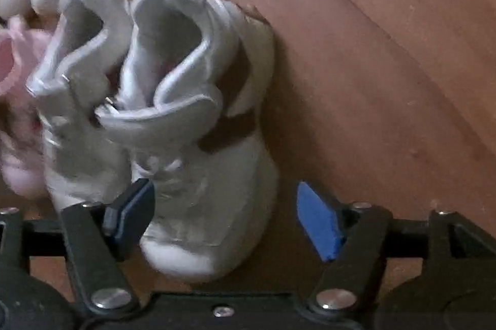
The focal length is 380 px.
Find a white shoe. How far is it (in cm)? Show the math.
Location: (198, 67)
Edges: (107, 133), (259, 128)
Span in pixels = √((259 - 107)² + (133 - 128)²) = 152 px
Real span ≈ 7.0 cm
Depth = focal length × real span / span in pixels = 380 × 7.0 / 152 = 17.5 cm
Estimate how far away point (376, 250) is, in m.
0.071
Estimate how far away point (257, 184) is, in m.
0.172
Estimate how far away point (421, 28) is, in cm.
14.9
